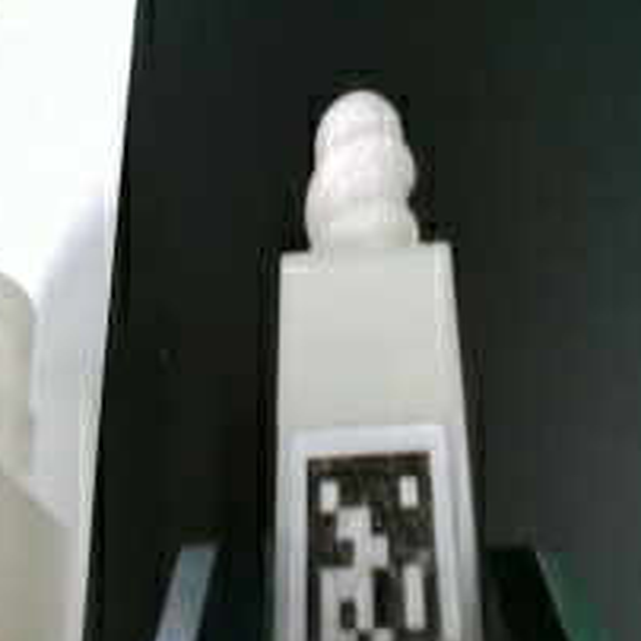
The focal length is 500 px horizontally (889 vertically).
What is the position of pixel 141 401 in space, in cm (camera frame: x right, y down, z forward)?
(-4.2, 1.1, 11.9)

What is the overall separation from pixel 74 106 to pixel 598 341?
0.141 m

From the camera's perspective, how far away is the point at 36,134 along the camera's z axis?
142 millimetres

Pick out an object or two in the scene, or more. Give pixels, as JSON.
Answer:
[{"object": "leg", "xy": [372, 382]}]

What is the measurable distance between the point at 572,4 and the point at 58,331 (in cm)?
14.7

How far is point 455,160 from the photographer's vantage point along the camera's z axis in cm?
13.1

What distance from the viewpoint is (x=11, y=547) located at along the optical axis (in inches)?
3.59

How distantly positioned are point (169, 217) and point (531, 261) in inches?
3.61

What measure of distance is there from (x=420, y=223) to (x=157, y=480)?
0.235 ft

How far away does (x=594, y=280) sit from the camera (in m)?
0.119

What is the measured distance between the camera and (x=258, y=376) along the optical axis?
0.119 metres

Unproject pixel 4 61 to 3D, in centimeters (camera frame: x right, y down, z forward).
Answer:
(-9.2, -4.3, 15.0)

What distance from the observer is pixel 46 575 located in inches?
3.93

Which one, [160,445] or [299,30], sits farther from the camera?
[299,30]

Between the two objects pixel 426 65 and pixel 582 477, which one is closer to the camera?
pixel 582 477

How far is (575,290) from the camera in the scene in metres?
0.118

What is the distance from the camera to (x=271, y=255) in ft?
0.417

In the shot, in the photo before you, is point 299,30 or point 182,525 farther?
point 299,30
